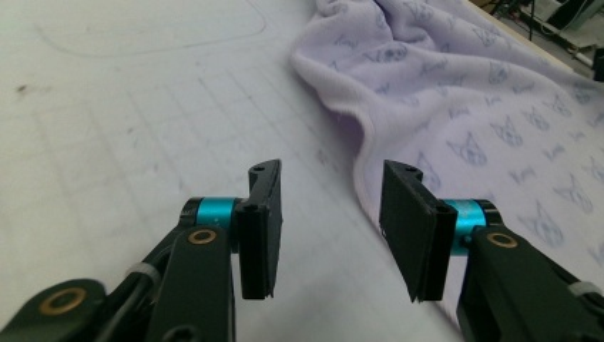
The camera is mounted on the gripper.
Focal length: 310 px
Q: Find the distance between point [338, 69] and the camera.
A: 8.5 inches
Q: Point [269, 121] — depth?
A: 6.9 inches
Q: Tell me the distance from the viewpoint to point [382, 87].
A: 8.5 inches
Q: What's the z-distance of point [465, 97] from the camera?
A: 9.8 inches
